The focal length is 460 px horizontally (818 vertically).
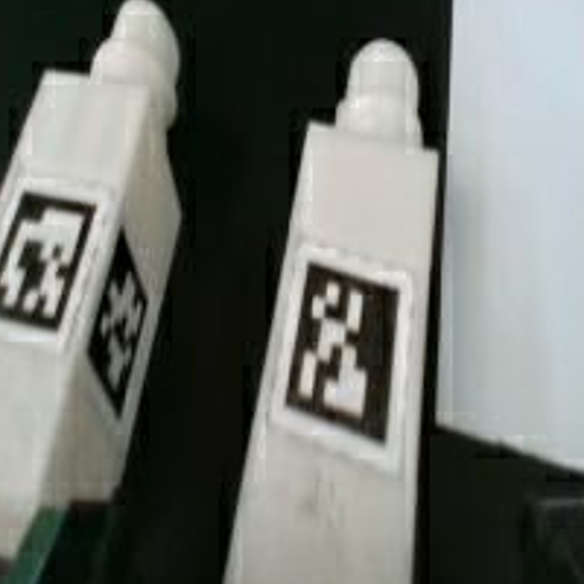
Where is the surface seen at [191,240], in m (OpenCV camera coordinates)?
(-0.030, -0.009, 0.140)

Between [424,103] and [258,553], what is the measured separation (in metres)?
0.106

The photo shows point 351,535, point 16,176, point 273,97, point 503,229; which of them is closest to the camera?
point 351,535

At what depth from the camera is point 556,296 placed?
0.412 ft

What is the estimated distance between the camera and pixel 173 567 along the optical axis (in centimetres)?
10.9

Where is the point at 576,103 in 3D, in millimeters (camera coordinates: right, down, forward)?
(91, -34, 147)

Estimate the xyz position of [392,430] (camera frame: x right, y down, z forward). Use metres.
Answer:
(0.018, 0.014, 0.084)

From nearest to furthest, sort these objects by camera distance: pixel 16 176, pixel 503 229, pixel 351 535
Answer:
1. pixel 351 535
2. pixel 16 176
3. pixel 503 229

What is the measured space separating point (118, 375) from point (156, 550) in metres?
0.025

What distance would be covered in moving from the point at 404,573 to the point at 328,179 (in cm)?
5.1

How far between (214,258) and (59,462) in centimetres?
5.6

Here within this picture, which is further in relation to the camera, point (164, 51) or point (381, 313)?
point (164, 51)

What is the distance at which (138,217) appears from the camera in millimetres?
116

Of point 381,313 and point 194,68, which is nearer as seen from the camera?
point 381,313

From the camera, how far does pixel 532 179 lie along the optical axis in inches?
5.46

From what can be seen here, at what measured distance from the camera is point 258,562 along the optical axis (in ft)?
0.257

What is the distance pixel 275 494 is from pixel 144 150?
63 mm

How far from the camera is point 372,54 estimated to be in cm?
12.5

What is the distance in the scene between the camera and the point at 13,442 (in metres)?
0.089

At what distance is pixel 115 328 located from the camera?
0.357 feet

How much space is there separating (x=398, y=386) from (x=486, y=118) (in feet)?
0.277

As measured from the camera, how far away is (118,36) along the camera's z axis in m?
0.133

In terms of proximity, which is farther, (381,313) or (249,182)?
(249,182)
